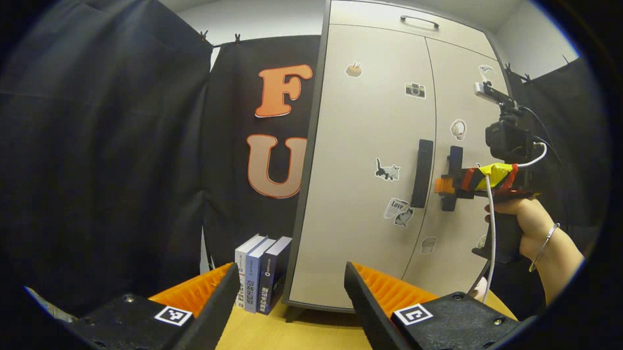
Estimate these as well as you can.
Which is closer to the camera if you compare point 119,221 and point 383,68?
a) point 119,221
b) point 383,68
=> b
How far away does point 235,90 sit from the point where this was shot?
a) 2560mm
b) 1572mm
c) 965mm
d) 593mm
=> c
I want the depth gap: how far behind point 350,34 is point 142,264?
a) 111mm
b) 185mm
=> b
How long would a straight line from point 144,50 to point 235,90 be?
a) 556mm
b) 814mm
=> a
Find the depth of point 144,50.
a) 452mm
b) 261mm
c) 780mm
=> a
Is the camera more than 350mm away from point 136,135?
a) No
b) Yes
=> b
